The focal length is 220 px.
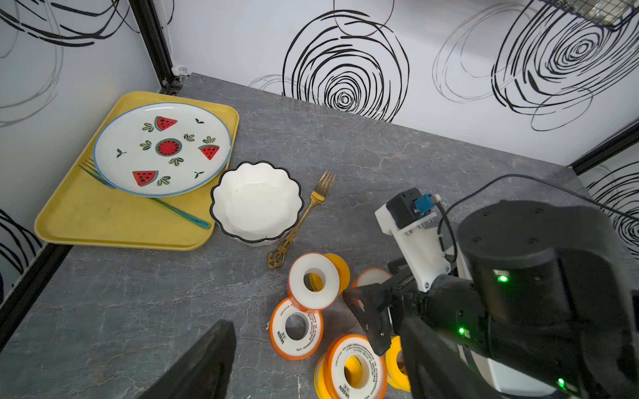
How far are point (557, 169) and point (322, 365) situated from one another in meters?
0.846

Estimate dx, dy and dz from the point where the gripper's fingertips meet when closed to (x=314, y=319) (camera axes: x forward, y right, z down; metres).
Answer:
(0.203, -0.004, 0.097)

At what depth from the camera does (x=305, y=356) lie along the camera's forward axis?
0.898 ft

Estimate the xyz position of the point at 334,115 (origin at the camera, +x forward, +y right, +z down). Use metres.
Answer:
(0.567, 0.045, -0.203)

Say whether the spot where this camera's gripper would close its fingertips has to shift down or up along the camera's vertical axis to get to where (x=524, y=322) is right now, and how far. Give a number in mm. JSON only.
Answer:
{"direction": "down", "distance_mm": 20}

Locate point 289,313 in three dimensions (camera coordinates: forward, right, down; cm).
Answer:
(29.6, -3.8, 13.9)

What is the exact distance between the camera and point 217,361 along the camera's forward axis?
0.260ft

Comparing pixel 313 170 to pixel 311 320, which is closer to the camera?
pixel 311 320

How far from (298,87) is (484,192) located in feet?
1.693

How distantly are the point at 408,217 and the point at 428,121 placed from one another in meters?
0.503

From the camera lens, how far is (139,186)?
35.1cm

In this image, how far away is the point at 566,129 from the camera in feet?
2.021

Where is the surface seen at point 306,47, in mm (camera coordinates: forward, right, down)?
(505, -26, -326)

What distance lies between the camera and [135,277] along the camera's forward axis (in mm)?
301

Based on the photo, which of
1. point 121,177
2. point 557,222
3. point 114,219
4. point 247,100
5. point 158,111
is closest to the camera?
point 557,222

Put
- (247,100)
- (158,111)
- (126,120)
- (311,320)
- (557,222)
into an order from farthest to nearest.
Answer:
(247,100)
(158,111)
(126,120)
(311,320)
(557,222)

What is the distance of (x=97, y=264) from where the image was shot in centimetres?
29.8

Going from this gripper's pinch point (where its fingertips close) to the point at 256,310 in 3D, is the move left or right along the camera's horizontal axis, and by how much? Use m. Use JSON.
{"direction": "left", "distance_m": 0.084}

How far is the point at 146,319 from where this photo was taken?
0.280 meters

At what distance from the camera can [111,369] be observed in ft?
0.823

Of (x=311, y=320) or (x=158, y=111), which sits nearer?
(x=311, y=320)

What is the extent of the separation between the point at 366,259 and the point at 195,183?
0.313m

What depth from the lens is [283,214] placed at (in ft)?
1.247

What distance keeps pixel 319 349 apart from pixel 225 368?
254 mm

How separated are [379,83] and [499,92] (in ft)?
0.982

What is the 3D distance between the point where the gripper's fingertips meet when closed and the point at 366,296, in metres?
0.147

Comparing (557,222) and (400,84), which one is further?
(400,84)
